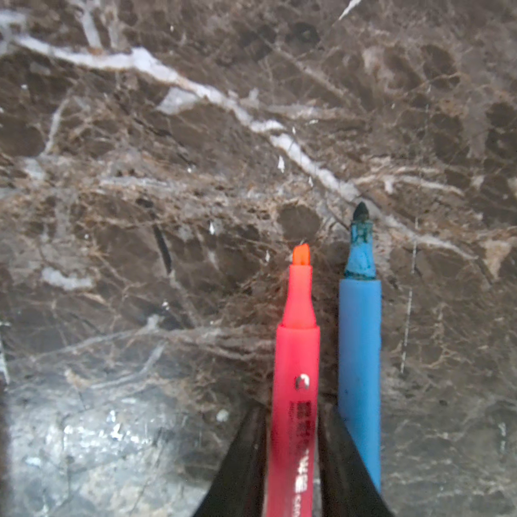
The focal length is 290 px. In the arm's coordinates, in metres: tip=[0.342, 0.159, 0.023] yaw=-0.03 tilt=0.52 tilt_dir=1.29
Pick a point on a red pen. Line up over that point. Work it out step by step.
Red pen: pixel (295, 357)
Going straight down, the gripper lands at: (292, 422)
Error right in the picture: about 0.000 m
Error up in the picture: about 0.021 m
Picture right, in the arm's axes = (cos(yaw), sin(yaw)) = (cos(-0.03), sin(-0.03)) = (1.000, -0.030)
Picture up, in the arm's axes = (-sin(yaw), cos(yaw)) = (0.030, 1.000)
Move = error right * picture right + error up * picture up = 0.000 * (1.000, -0.030) + 0.021 * (0.030, 1.000) = (0.001, 0.021) m
New position = tip + move = (0.342, 0.159) + (0.001, 0.021) = (0.343, 0.180) m
Distance to move = sqrt(0.001^2 + 0.021^2) = 0.021 m
Already lined up (within 0.02 m)? 0.021 >= 0.02, so no
